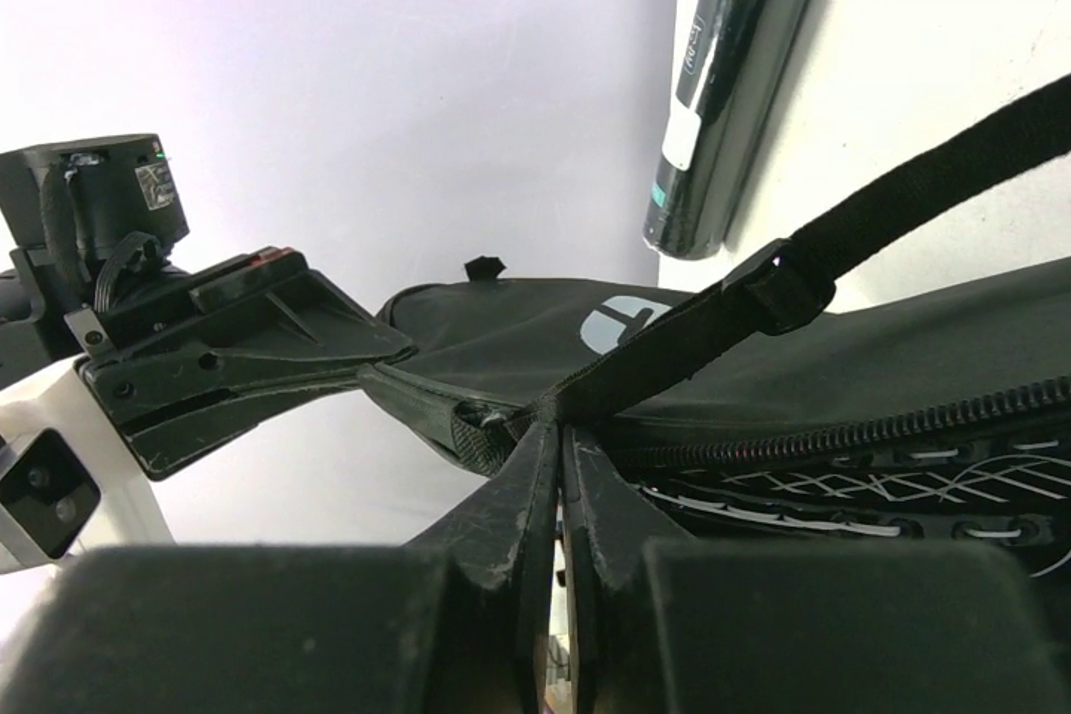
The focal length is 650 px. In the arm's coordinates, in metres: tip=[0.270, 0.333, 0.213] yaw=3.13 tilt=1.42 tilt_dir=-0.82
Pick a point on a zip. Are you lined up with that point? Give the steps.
Zip: pixel (728, 452)
Going straight down, the gripper lands at: (649, 430)
Gap right in the picture: about 0.017 m
Gap up in the picture: about -0.003 m
Picture right, in the arm's axes = (cos(yaw), sin(yaw)) = (cos(3.13), sin(3.13)) = (-1.000, 0.012)
Picture up, in the arm's axes = (-sin(yaw), cos(yaw)) = (-0.012, -1.000)
Move = gap right * picture right + gap up * picture up = 0.017 * (-1.000, 0.012) + (-0.003) * (-0.012, -1.000) = (-0.017, 0.003) m
Target = tip + move = (0.270, 0.333) + (-0.017, 0.003) = (0.253, 0.336) m
Length of the move = sqrt((-0.017)^2 + 0.003^2) = 0.017 m
Lined up (within 0.02 m)? 0.017 < 0.02, so yes
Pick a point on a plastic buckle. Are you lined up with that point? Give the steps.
Plastic buckle: pixel (789, 293)
Going straight down, the gripper lands at: (649, 430)
Gap right in the picture: about 0.034 m
Gap up in the picture: about 0.031 m
Picture right, in the arm's axes = (cos(yaw), sin(yaw)) = (cos(3.13), sin(3.13)) = (-1.000, 0.012)
Picture up, in the arm's axes = (-sin(yaw), cos(yaw)) = (-0.012, -1.000)
Move = gap right * picture right + gap up * picture up = 0.034 * (-1.000, 0.012) + 0.031 * (-0.012, -1.000) = (-0.034, -0.031) m
Target = tip + move = (0.270, 0.333) + (-0.034, -0.031) = (0.236, 0.302) m
Length of the move = sqrt((-0.034)^2 + (-0.031)^2) = 0.046 m
Lined up (within 0.02 m)? 0.046 >= 0.02, so no
